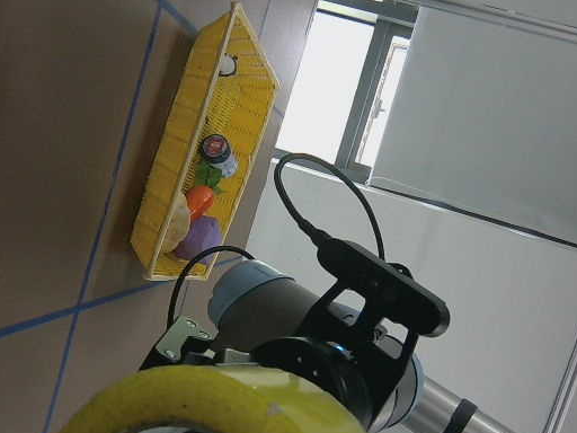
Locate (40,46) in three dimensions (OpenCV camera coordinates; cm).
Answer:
(-21.9, -14.9, 47.2)

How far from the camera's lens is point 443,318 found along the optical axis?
0.939ft

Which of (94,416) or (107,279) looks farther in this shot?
(107,279)

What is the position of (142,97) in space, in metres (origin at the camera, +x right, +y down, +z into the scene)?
(-0.183, -0.149, 0.669)

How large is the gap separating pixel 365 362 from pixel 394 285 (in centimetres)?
5.8

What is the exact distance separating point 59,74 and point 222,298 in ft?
0.87

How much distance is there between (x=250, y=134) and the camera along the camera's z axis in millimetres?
978

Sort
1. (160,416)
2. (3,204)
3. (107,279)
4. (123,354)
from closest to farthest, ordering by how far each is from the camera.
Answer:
(160,416) → (3,204) → (107,279) → (123,354)

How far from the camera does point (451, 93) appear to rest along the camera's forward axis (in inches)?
102.52

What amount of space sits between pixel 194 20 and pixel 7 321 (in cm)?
45.9

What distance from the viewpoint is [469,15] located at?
1331mm

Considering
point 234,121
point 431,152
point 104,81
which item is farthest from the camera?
point 431,152

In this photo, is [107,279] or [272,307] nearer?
[272,307]

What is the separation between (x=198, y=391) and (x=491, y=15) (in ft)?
4.59

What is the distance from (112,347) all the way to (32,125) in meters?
0.42

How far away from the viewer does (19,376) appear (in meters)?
0.59

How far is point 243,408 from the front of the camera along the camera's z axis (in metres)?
0.14

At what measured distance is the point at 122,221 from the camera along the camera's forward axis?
27.98 inches

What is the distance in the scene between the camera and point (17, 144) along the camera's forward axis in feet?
1.58

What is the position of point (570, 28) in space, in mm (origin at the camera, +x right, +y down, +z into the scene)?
(695, -463, 1284)

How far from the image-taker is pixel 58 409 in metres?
0.69

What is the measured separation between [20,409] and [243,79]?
0.62 m

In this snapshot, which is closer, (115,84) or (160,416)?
(160,416)
